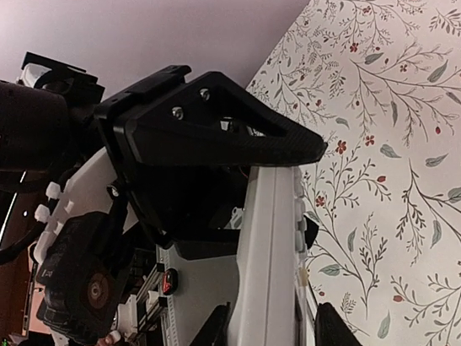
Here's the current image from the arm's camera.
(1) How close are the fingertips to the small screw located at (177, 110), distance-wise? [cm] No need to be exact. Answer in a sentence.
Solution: The gap between the jaw tips and the small screw located at (177, 110) is about 9 centimeters.
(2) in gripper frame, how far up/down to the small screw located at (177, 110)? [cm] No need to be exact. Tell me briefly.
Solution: Shift 6 centimeters up.
